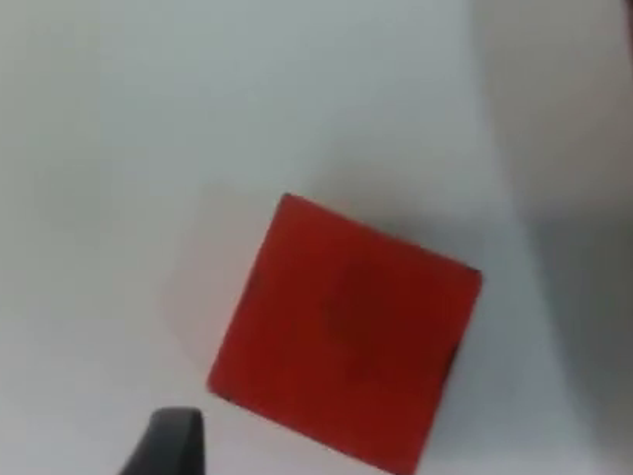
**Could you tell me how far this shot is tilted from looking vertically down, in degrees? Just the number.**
11

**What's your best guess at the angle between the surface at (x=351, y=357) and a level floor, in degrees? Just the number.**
2

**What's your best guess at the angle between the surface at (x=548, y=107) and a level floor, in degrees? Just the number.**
0

